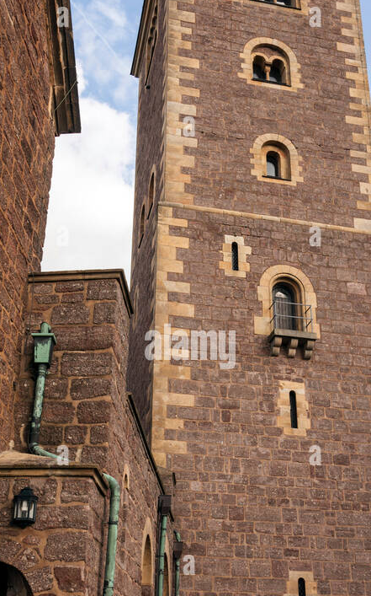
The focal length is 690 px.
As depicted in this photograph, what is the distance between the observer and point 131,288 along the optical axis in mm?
20078

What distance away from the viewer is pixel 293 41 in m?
19.1

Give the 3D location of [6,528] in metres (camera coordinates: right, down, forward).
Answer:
(-1.48, 1.89, 5.54)

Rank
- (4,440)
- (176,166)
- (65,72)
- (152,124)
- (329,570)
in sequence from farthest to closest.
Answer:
(152,124) → (176,166) → (329,570) → (65,72) → (4,440)

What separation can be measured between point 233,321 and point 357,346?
2771 millimetres

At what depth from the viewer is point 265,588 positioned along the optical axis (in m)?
12.0

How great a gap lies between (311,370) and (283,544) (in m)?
3.69

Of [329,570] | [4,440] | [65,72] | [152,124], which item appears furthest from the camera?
[152,124]

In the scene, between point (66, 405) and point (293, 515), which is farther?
point (293, 515)

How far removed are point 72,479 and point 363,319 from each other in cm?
1083

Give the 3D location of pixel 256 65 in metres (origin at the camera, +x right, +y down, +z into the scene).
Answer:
(1.82, -5.88, 18.69)

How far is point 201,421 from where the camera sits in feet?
43.6

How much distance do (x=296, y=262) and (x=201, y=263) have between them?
2181 millimetres

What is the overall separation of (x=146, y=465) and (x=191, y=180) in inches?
316

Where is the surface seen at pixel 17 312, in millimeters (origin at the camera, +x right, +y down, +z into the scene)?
(-1751, 162, 7273)

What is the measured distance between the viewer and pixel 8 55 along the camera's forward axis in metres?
7.58

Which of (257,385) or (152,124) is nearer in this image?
(257,385)

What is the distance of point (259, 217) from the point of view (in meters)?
15.8

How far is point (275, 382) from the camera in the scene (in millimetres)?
14070

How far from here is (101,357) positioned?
6912 millimetres

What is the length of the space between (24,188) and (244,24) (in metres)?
12.7

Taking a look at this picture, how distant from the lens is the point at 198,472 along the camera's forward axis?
12763 mm

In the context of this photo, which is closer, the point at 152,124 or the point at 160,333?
the point at 160,333
